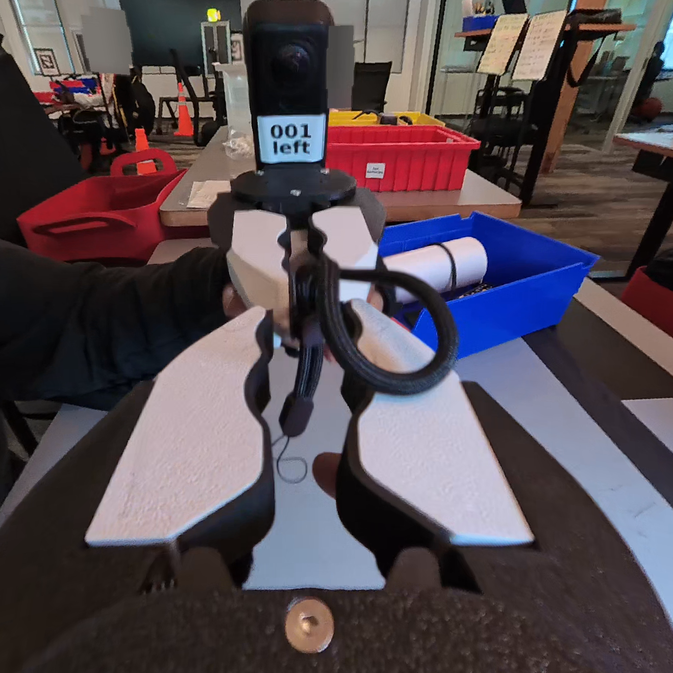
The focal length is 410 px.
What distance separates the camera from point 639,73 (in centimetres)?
463.5

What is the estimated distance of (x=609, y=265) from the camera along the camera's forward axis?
2550 millimetres

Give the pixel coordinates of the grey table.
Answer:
(562, 456)

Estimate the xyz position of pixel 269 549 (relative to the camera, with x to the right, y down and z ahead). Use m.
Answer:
(-0.053, 0.162, 0.311)

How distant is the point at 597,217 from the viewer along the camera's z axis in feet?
10.82

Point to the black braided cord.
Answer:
[400,378]

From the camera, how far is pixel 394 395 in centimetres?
9.2

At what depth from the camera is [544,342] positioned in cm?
55.8

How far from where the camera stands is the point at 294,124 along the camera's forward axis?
0.23 metres

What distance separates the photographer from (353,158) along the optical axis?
0.88 m

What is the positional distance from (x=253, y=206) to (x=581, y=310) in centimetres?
57.7

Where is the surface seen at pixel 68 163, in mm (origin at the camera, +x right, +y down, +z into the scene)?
(-739, -477, 1074)

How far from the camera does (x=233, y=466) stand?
2.86 inches

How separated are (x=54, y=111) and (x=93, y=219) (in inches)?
154.96

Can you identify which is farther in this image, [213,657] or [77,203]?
[77,203]

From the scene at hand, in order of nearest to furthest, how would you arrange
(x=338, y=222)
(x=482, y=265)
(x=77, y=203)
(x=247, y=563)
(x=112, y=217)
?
(x=338, y=222) < (x=247, y=563) < (x=482, y=265) < (x=112, y=217) < (x=77, y=203)

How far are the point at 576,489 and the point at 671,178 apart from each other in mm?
2376

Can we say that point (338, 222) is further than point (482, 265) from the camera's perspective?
No

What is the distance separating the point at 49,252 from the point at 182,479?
0.96m
